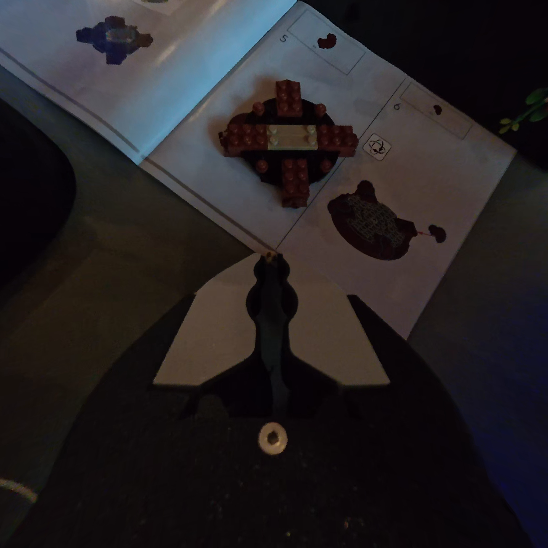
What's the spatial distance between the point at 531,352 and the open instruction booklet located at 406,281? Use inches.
3.5 inches
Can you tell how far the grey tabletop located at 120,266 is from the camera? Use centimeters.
14.0 centimeters
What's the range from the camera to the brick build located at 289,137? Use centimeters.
15.0 centimeters
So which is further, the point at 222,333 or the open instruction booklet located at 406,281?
the open instruction booklet located at 406,281
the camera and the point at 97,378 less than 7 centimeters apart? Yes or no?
no
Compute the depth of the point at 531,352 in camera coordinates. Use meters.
0.148 meters
